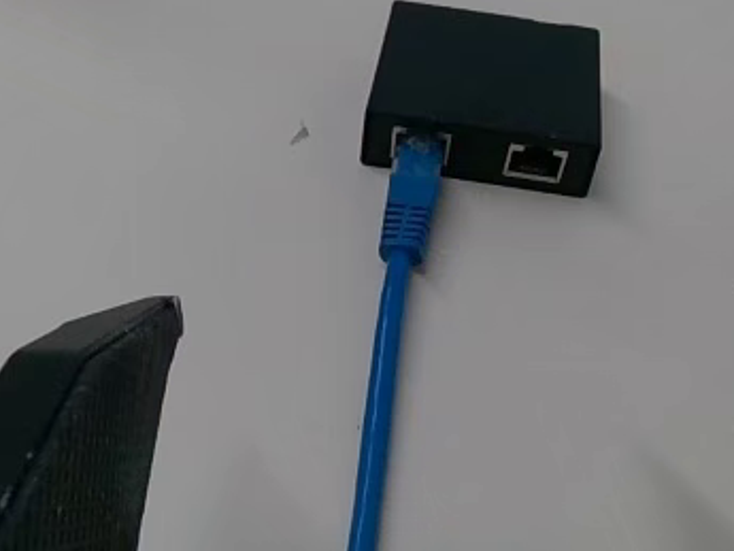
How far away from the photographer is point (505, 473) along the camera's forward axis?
0.150m

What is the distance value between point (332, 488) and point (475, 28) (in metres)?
0.115

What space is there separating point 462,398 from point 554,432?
1.8 cm

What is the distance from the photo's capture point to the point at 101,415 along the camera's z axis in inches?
3.02

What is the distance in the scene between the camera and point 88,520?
7.3 centimetres

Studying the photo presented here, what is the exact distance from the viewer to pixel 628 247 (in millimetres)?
186

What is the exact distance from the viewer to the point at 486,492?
14.7cm

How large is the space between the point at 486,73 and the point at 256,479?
104 mm

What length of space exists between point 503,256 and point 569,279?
15mm

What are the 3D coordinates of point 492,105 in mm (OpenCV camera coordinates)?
(28, -38, 184)

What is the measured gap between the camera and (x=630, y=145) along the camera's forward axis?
20.4 cm

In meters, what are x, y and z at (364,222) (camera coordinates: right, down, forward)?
(0.000, -0.012, 0.185)

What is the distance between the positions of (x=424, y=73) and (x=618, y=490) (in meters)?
0.099

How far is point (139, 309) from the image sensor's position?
9.3 cm

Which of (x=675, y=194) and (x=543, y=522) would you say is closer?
(x=543, y=522)

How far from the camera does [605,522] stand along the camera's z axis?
0.143 m

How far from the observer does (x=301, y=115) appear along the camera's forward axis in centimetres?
20.4

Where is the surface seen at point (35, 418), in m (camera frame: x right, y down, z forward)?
(-0.027, 0.012, 0.069)

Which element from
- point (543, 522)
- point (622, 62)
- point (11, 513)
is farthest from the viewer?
point (622, 62)

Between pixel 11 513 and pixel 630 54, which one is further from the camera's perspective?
pixel 630 54

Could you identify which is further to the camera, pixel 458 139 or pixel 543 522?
pixel 458 139

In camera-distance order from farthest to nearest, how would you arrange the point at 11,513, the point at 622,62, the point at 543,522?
the point at 622,62, the point at 543,522, the point at 11,513

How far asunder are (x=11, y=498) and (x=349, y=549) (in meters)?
0.083
